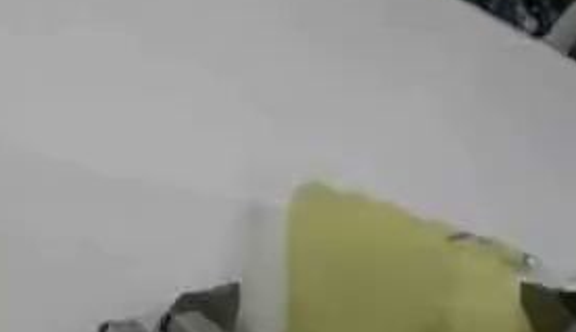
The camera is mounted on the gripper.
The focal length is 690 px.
Prompt: Camera-to-spot at pixel [376, 120] range?
A. 39.1 centimetres B. 26.7 centimetres
Response: A. 39.1 centimetres

Prompt: Range to the spot at pixel [165, 149]?
A. 13.4 centimetres B. 28.9 centimetres
Response: B. 28.9 centimetres

Prompt: farther from camera: the spot at pixel [209, 203] than the spot at pixel [451, 9]?
A. No B. Yes
Response: A. No

Prompt: the spot at pixel [558, 168] or the spot at pixel [251, 287] nearer to camera
A. the spot at pixel [251, 287] B. the spot at pixel [558, 168]
Response: A. the spot at pixel [251, 287]

Prompt: How far is the spot at pixel [165, 149] to the spot at pixel [209, 203]?
A. 1.8 centimetres B. 3.1 centimetres C. 0.7 centimetres D. 1.1 centimetres
Response: B. 3.1 centimetres

Prompt: Estimate how far from the lens the spot at pixel [499, 193] is.
A. 39.9 centimetres B. 25.4 centimetres
Response: A. 39.9 centimetres

